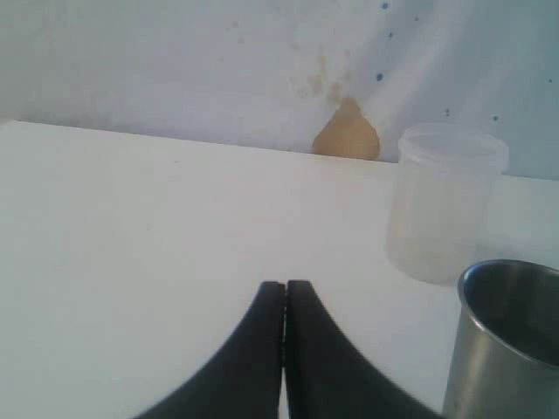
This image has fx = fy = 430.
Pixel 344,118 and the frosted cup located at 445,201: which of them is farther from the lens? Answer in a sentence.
Pixel 344,118 is the more distant one.
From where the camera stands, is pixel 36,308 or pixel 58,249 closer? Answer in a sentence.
I'd say pixel 36,308.
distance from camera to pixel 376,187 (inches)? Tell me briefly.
Around 25.0 in.
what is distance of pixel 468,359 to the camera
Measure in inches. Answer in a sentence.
The camera is 9.2 in from pixel 468,359.
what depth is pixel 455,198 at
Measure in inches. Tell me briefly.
Looks like 15.7 in.
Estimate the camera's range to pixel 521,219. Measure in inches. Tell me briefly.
Approximately 22.1 in.
